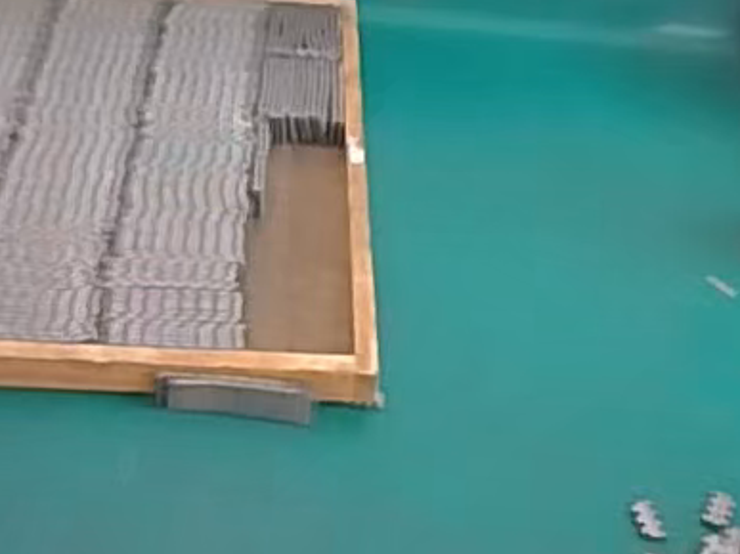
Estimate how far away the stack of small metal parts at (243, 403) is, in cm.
63.5
